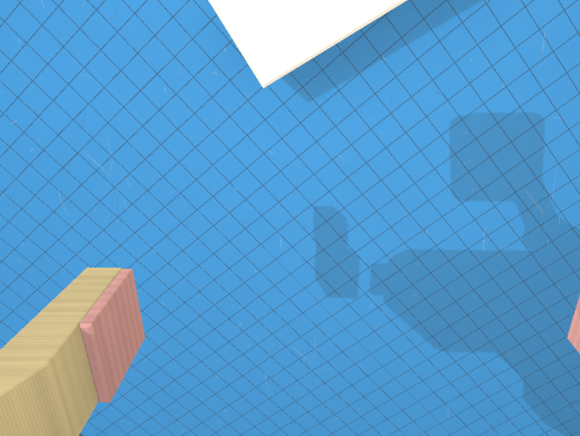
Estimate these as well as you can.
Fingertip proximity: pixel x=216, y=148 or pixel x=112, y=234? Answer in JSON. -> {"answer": "pixel x=216, y=148"}
